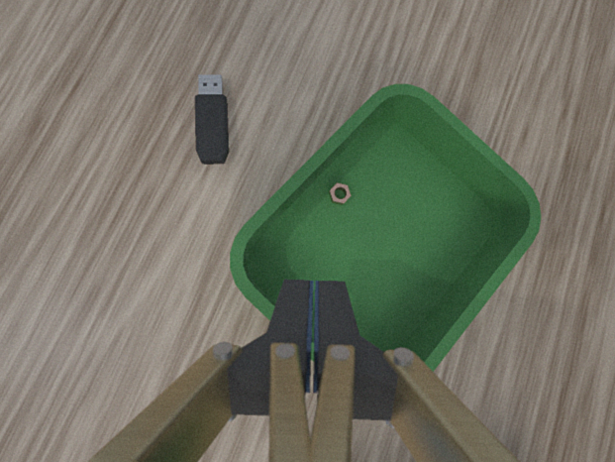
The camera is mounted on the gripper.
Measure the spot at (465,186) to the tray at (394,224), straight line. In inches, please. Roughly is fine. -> 2
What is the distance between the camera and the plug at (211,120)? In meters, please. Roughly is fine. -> 0.17
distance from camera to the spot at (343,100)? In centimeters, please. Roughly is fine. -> 19
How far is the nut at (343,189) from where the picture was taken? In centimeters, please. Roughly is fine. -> 17
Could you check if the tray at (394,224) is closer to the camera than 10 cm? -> Nope.
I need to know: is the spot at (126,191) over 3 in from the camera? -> Yep.
